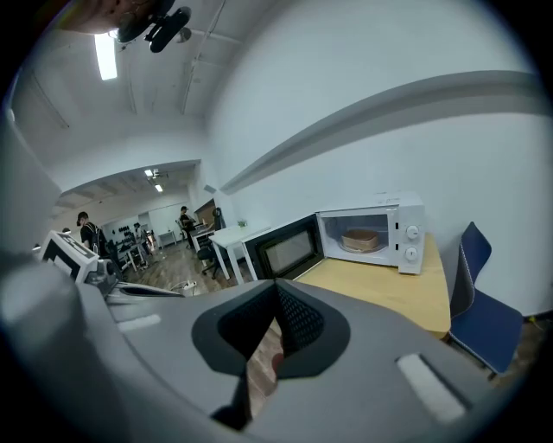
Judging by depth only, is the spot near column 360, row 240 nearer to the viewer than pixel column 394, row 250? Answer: No
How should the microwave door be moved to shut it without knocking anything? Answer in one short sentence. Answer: Swing it gently on its hinge toward the microwave body until it closes.
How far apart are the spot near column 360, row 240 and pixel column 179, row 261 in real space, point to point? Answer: Approximately 431.5 centimeters
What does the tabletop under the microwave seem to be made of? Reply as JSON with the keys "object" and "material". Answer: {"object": "tabletop", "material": "wood or wood-look laminate"}
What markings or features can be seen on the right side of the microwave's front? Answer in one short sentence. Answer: It has two round dials, one above the other.
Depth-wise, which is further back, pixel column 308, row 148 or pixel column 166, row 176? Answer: Pixel column 166, row 176
